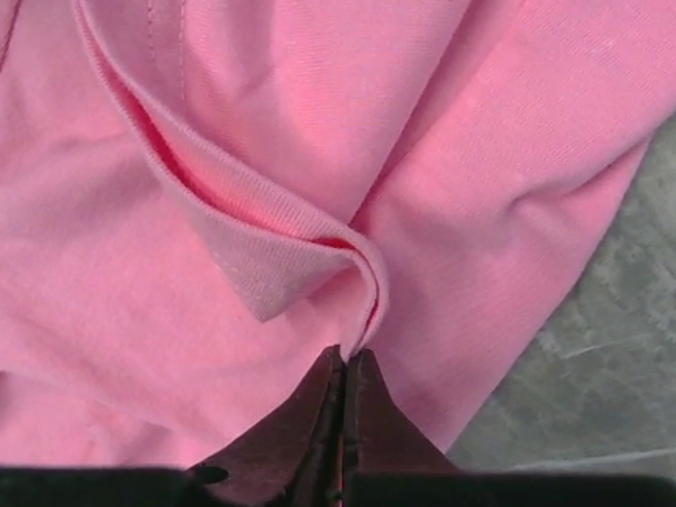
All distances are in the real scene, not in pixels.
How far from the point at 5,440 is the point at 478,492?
191mm

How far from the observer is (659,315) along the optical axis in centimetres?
14.7

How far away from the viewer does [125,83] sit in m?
0.138

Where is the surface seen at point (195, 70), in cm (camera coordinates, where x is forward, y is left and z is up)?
(14.0, 3.1, 4.0)

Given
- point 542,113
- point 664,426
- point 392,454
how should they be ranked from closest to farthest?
point 392,454
point 542,113
point 664,426

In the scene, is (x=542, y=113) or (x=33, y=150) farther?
(x=33, y=150)

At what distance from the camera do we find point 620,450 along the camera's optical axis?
15.6 centimetres

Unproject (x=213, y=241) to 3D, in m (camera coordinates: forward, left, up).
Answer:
(0.142, 0.028, 0.003)

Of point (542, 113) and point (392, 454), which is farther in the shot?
point (542, 113)

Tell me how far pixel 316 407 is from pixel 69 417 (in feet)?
0.353

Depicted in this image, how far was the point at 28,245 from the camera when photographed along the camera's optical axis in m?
0.160

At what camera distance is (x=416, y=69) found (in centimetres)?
13.0

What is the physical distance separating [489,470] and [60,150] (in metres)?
0.138

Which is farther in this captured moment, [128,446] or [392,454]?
[128,446]

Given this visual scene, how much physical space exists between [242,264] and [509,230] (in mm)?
62

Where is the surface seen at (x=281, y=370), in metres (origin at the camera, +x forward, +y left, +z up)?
(0.157, 0.014, -0.030)

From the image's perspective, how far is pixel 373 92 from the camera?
132 millimetres

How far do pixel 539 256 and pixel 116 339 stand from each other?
10.9cm

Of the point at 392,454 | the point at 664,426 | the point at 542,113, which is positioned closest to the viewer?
the point at 392,454

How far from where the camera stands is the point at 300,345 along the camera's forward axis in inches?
6.13

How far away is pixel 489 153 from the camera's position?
0.440 feet

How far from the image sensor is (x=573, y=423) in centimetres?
15.6

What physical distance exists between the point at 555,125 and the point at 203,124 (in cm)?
7.7
